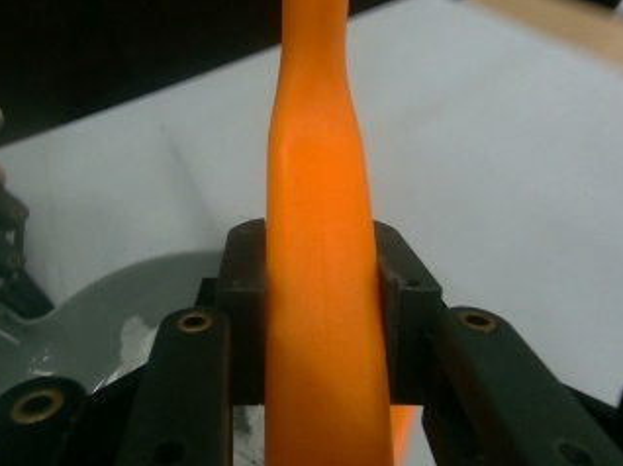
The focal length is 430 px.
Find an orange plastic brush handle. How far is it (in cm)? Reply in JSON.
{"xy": [328, 410], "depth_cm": 7.2}
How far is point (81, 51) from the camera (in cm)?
92.4
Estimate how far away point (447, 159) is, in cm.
26.4
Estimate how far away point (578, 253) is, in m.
0.21
